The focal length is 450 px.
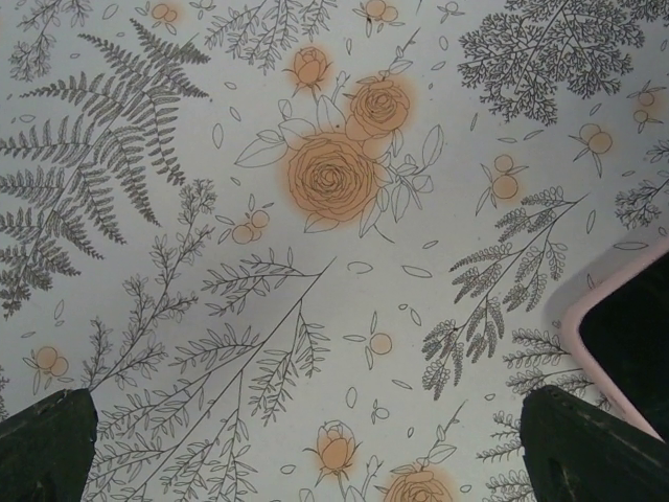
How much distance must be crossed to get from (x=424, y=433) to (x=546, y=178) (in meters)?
0.123

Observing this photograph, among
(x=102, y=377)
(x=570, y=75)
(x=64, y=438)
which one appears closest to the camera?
(x=64, y=438)

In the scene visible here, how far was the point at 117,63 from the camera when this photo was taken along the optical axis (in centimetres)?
21.8

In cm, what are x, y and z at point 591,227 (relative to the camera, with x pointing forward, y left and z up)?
(20.5, -11.1, 1.0)

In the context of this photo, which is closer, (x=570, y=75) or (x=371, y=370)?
(x=371, y=370)

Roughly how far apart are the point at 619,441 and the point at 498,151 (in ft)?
0.531

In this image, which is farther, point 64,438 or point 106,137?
point 106,137

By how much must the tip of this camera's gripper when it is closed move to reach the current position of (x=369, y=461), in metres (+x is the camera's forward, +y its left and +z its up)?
(0.092, -0.020, -0.052)

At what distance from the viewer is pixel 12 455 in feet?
0.215

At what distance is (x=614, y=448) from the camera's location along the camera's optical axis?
70 mm

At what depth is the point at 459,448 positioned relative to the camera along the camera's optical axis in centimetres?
18.9

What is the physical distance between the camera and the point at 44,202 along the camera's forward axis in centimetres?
20.6

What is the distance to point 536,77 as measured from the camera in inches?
8.54

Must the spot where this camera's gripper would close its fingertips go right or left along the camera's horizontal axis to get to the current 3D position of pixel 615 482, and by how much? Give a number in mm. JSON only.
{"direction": "right", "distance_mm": 48}

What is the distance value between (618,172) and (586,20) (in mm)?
75

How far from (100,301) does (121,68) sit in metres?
0.117

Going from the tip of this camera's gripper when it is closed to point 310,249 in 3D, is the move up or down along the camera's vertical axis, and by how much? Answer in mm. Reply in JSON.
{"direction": "up", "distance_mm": 35}

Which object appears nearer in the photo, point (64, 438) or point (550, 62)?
point (64, 438)

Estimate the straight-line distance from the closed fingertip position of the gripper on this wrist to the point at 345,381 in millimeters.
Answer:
101

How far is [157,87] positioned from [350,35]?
0.098m

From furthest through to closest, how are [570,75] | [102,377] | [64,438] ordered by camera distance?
[570,75] > [102,377] > [64,438]

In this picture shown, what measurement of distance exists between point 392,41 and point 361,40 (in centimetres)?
1.5

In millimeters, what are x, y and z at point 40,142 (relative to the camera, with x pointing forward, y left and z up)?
(211, 145, 54)

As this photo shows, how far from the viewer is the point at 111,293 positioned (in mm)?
198

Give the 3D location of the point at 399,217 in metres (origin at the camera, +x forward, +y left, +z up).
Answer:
(0.205, -0.029, 0.015)

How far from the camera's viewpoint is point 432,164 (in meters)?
0.210

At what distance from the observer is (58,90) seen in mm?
216
